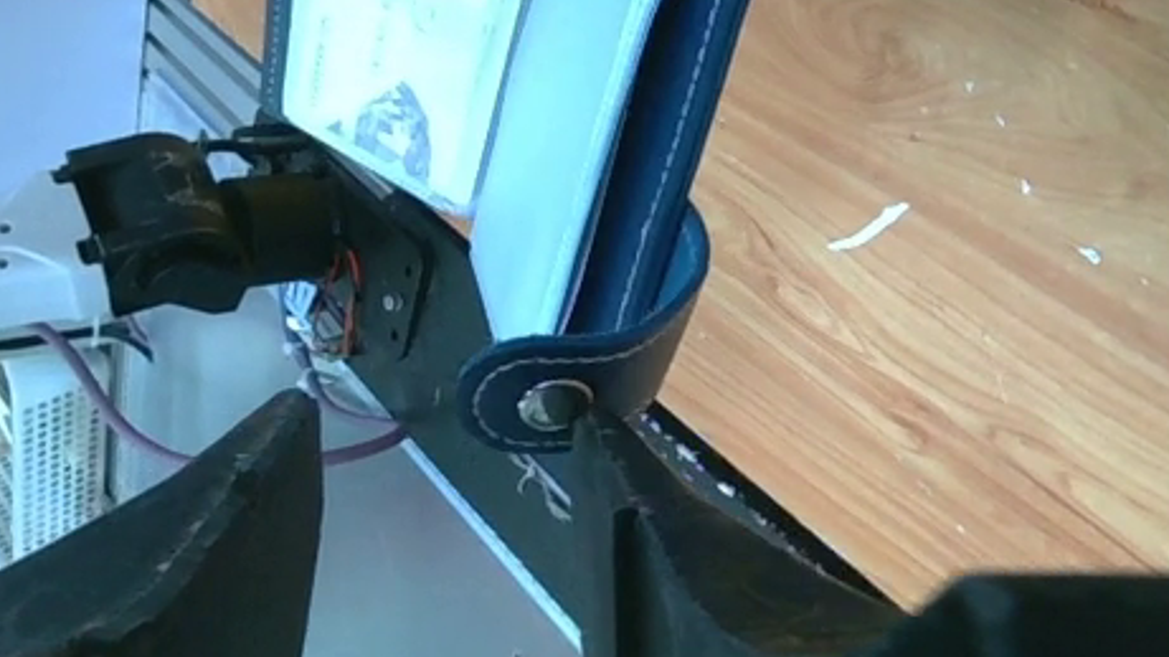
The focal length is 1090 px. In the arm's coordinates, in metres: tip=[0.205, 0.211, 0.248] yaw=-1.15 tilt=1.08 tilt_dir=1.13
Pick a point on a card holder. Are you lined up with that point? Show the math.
Card holder: at (538, 379)
Going straight down, the gripper lands at: (589, 385)
Offset right in the image ≈ -0.002 m
Offset up in the image ≈ 0.002 m
Image right, in the arm's axes = (cos(yaw), sin(yaw)) = (cos(-1.15), sin(-1.15)) = (0.408, -0.913)
Image up, in the arm's axes = (-sin(yaw), cos(yaw)) = (0.913, 0.408)
Move = offset right × image right + offset up × image up = -0.002 × (0.408, -0.913) + 0.002 × (0.913, 0.408) = (0.001, 0.003) m
Goal = tip + move = (0.205, 0.211) + (0.001, 0.003) = (0.206, 0.214) m
Length of the move = √(0.001² + 0.003²) = 0.003 m
Lined up (within 0.02 m)? 0.003 < 0.02, so yes
